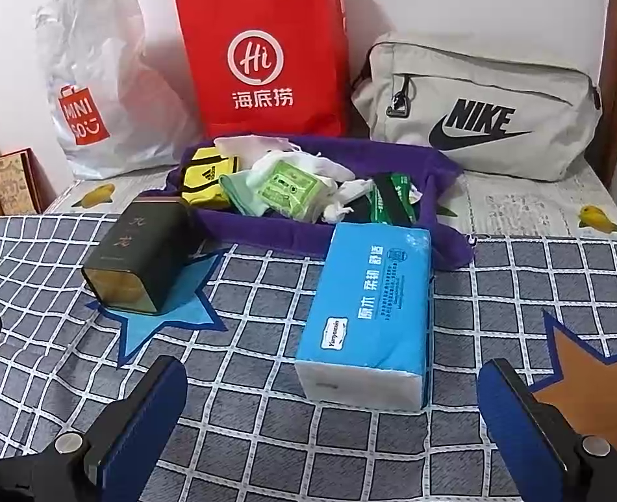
| closest between the spot at pixel (539, 482) and the spot at pixel (78, 147) | the spot at pixel (539, 482) |
| the spot at pixel (446, 374) distance from viewpoint | 29.4 cm |
| more distant: the spot at pixel (289, 291) or the spot at pixel (452, 188) | the spot at pixel (452, 188) |
| the spot at pixel (90, 56) depth value | 47.1 cm |
| the spot at pixel (181, 259) range from camera | 42.2 cm |
